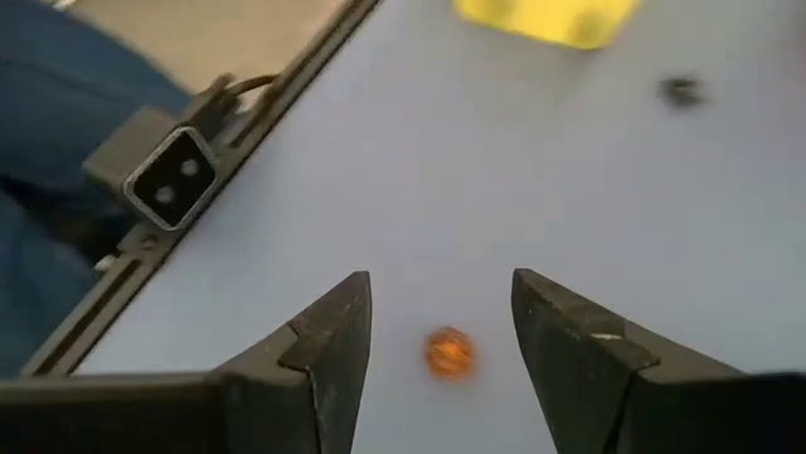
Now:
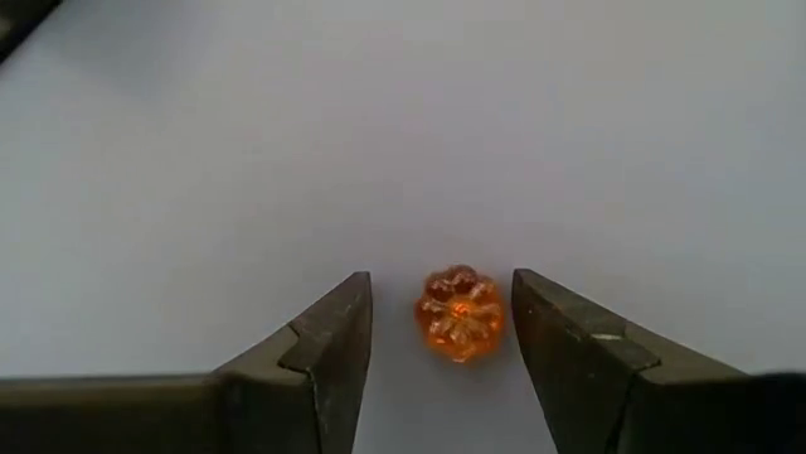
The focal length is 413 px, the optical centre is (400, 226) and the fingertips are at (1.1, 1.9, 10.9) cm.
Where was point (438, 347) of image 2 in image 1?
[435, 365]
